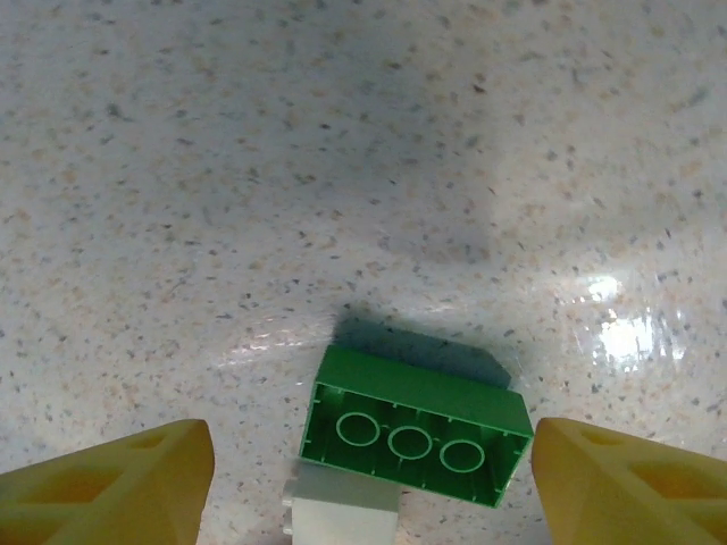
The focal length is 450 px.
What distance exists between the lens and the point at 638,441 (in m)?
0.077

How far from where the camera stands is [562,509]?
0.081 meters

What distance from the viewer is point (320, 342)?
0.482 feet

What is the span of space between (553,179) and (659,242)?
0.035m

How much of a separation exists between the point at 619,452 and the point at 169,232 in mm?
128

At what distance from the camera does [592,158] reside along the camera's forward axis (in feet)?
0.374

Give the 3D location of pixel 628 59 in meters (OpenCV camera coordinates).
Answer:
(0.062, -0.051, 0.104)

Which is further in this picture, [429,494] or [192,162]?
[429,494]

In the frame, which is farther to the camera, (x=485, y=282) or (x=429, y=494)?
(x=429, y=494)

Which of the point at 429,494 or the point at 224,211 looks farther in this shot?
the point at 429,494

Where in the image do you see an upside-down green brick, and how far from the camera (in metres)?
(415,426), 0.129 metres

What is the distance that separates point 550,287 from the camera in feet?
0.425

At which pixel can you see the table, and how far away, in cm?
[342, 170], 12.3 cm

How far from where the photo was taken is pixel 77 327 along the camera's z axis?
157 millimetres

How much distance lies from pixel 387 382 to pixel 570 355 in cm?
5.8

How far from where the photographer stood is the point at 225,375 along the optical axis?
6.20 inches

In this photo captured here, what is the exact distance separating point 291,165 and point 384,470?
0.096 metres

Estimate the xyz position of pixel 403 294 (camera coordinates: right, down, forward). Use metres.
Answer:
(0.012, 0.005, 0.136)

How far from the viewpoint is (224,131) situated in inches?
4.81
